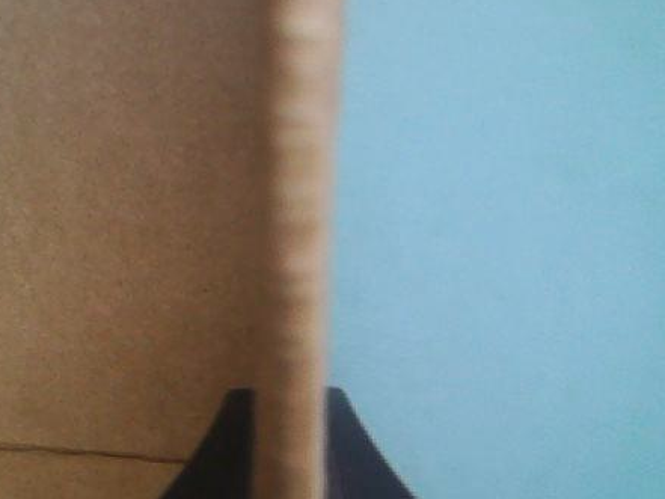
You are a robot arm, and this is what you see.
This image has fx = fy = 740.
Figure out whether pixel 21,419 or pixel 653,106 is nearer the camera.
pixel 21,419
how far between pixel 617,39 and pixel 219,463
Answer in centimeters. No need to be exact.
38
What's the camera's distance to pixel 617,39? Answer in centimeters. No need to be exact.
41
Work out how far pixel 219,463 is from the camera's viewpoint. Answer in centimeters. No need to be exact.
9
